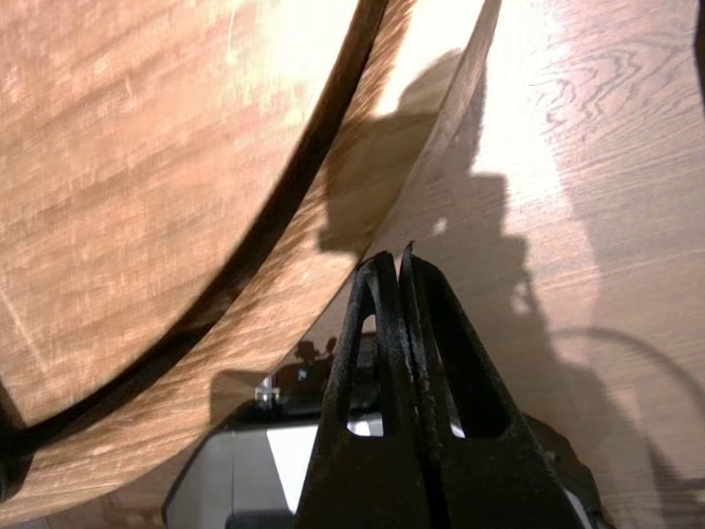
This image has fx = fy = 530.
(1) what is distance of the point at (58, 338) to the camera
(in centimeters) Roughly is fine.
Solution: 13 cm
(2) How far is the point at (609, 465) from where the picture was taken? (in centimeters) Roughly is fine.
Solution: 70 cm
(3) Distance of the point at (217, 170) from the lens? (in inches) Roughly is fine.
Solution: 4 in
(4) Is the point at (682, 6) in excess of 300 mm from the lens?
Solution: Yes
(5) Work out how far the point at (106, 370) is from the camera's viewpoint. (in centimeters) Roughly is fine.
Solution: 13 cm
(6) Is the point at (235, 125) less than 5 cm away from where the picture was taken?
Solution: No
